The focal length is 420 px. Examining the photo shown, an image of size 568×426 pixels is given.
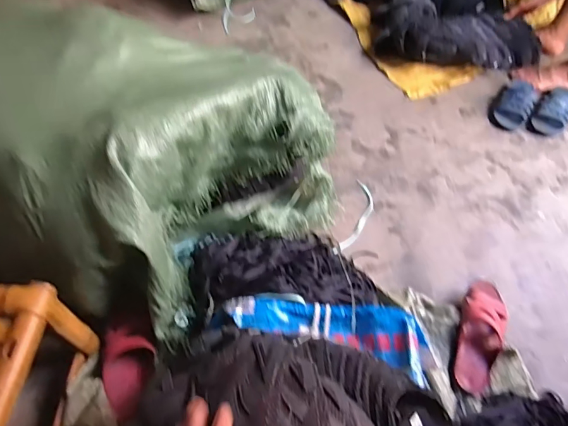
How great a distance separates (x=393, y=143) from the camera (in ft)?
4.077

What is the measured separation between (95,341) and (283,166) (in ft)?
1.641

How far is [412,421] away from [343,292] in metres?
0.306

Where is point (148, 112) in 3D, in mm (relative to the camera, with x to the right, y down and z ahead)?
(-233, -174, 729)

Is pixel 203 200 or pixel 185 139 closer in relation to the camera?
pixel 185 139

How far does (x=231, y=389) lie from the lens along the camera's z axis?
15.40 inches

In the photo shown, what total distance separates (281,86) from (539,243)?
2.426 feet

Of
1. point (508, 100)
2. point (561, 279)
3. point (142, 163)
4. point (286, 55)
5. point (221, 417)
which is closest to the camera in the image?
point (221, 417)

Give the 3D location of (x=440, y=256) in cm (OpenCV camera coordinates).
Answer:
(37.5, 10.5, 101.5)

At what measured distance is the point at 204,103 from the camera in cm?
76.8

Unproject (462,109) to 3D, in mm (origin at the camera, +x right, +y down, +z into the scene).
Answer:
(567, -330, 1346)

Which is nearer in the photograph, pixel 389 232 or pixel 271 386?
pixel 271 386

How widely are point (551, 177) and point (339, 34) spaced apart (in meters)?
0.889

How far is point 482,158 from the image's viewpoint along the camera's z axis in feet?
4.000

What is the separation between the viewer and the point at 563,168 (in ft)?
3.899

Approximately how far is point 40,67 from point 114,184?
0.978 ft

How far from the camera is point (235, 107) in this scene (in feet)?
2.664

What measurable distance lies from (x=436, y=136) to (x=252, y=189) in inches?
23.94

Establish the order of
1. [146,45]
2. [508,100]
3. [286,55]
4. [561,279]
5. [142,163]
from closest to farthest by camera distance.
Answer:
[142,163]
[146,45]
[561,279]
[508,100]
[286,55]

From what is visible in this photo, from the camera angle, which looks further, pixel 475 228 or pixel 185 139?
pixel 475 228

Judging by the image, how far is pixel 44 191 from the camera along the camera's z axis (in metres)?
0.695

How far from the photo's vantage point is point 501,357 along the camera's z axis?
2.773 feet

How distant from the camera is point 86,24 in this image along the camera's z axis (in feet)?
2.724
